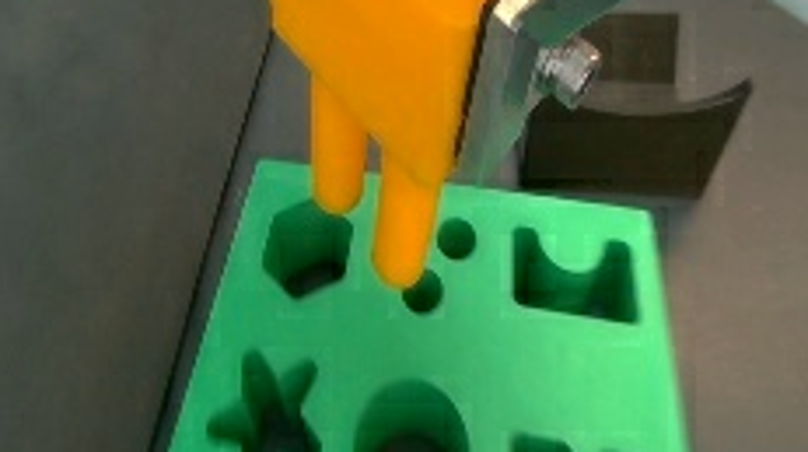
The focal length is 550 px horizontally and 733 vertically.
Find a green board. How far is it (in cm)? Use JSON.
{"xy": [508, 422], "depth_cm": 25.0}
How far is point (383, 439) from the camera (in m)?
0.292
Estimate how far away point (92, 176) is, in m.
0.324
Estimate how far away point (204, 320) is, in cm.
34.6
